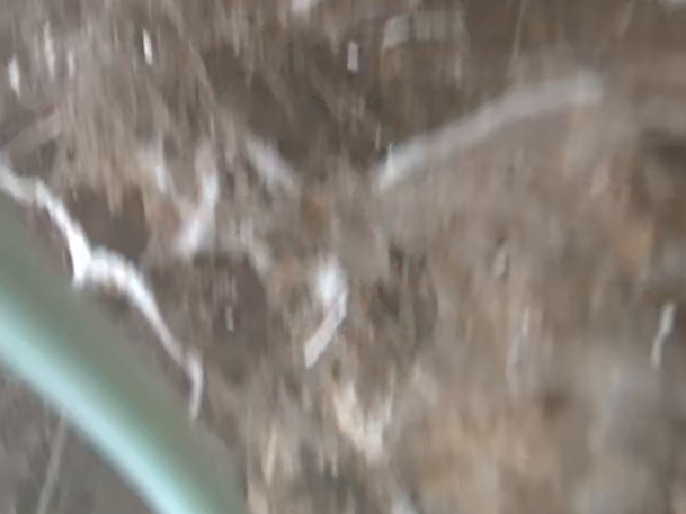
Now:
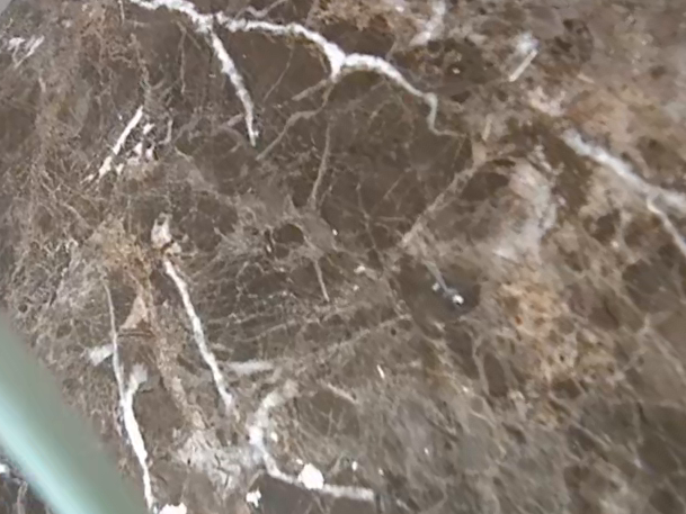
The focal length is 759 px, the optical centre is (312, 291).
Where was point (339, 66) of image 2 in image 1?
[83, 274]
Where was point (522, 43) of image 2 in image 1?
[324, 282]
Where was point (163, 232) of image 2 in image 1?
out of view
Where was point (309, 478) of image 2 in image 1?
out of view
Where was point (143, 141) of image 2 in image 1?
out of view
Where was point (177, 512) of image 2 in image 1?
out of view
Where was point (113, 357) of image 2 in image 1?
out of view
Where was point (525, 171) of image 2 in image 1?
out of view
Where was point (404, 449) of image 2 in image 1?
out of view
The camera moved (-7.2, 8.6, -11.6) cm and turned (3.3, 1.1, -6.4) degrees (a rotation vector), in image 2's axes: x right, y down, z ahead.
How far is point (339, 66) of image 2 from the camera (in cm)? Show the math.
Same point in image 1: (83, 274)
Lens distortion: small, but non-square pixels can throw off triangulation
Estimated depth ~ 30.7 cm
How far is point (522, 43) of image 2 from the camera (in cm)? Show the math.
Same point in image 1: (324, 282)
Lens distortion: small, but non-square pixels can throw off triangulation
Estimated depth ~ 25.9 cm
